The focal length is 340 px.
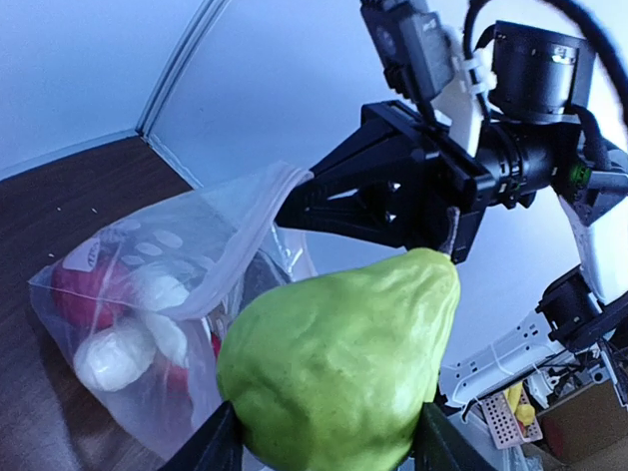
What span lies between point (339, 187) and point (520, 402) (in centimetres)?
104.5

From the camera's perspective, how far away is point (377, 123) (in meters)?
0.183

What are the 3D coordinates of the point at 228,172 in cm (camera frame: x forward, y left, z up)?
(66.8, 17.6, 13.0)

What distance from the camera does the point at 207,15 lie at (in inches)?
20.90

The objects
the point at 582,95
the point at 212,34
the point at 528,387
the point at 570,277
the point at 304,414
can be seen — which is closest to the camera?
the point at 304,414

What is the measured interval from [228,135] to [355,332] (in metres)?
0.624

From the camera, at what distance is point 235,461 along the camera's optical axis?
0.082 metres

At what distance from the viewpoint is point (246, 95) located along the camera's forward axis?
1.956 feet

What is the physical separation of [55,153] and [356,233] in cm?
55.7

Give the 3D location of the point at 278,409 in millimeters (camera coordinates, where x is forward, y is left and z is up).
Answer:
(77, 9, -44)

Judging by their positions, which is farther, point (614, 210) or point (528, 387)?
point (528, 387)

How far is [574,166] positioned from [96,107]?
0.681 meters

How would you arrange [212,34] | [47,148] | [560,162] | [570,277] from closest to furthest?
[560,162] → [570,277] → [47,148] → [212,34]

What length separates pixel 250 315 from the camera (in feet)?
0.303

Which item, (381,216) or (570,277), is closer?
(381,216)

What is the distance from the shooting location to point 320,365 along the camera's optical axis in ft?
0.255

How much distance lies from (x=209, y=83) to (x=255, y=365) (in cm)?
65.2

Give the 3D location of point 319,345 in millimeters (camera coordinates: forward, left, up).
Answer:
(81, -1, -28)

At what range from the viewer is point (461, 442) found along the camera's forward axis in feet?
0.210

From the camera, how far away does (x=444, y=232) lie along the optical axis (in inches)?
6.69

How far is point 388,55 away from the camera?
0.138m

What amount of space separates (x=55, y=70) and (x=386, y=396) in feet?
1.837
